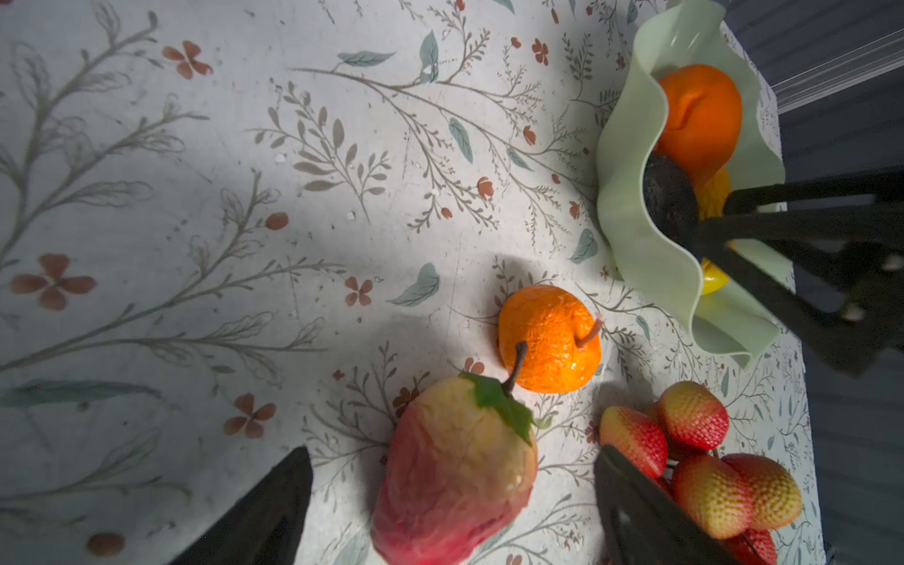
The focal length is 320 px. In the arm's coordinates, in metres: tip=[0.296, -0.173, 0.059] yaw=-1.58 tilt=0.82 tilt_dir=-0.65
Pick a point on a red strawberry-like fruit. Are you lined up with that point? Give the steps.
Red strawberry-like fruit: pixel (629, 430)
Spot straight below the gripper: (437, 458)
Gap right in the picture ~ 0.138 m
Gap up in the picture ~ -0.016 m, after correcting for the viewing angle (in raw pixels, the point is above the landing spot)
Picture right, in the arm's axes = (cos(yaw), sin(yaw)) = (cos(-1.58), sin(-1.58)) = (-0.009, -1.000)
Picture up, in the arm's axes = (-sin(yaw), cos(yaw)) = (1.000, -0.009)
Move = gap right * picture right + gap up * picture up = 0.138 * (-0.009, -1.000) + (-0.016) * (1.000, -0.009) = (-0.017, -0.138) m
New position = tip + move = (0.296, -0.173) + (-0.017, -0.138) = (0.279, -0.311) m
Length of the move = sqrt((-0.017)**2 + (-0.138)**2) = 0.139 m
Lined up (within 0.02 m)? 0.139 >= 0.02, so no
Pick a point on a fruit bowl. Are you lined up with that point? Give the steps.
Fruit bowl: pixel (730, 324)
Spot straight below the gripper: (437, 458)
Gap right in the picture ~ 0.232 m
Gap up in the picture ~ 0.042 m
Picture right, in the arm's axes = (cos(yaw), sin(yaw)) = (cos(-1.58), sin(-1.58)) = (-0.009, -1.000)
Picture up, in the arm's axes = (-sin(yaw), cos(yaw)) = (1.000, -0.009)
Move = gap right * picture right + gap up * picture up = 0.232 * (-0.009, -1.000) + 0.042 * (1.000, -0.009) = (0.040, -0.232) m
New position = tip + move = (0.296, -0.173) + (0.040, -0.232) = (0.336, -0.405) m
Length of the move = sqrt(0.040**2 + (-0.232)**2) = 0.235 m
Lined up (within 0.02 m)? 0.235 >= 0.02, so no
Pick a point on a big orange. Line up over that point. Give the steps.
Big orange: pixel (544, 318)
Spot straight below the gripper: (437, 458)
Gap right in the picture ~ 0.058 m
Gap up in the picture ~ 0.043 m
Picture right, in the arm's axes = (cos(yaw), sin(yaw)) = (cos(-1.58), sin(-1.58)) = (-0.009, -1.000)
Picture up, in the arm's axes = (-sin(yaw), cos(yaw)) = (1.000, -0.009)
Move = gap right * picture right + gap up * picture up = 0.058 * (-0.009, -1.000) + 0.043 * (1.000, -0.009) = (0.042, -0.058) m
New position = tip + move = (0.296, -0.173) + (0.042, -0.058) = (0.338, -0.231) m
Length of the move = sqrt(0.042**2 + (-0.058)**2) = 0.072 m
Lined up before moving (within 0.02 m)? 0.072 >= 0.02, so no
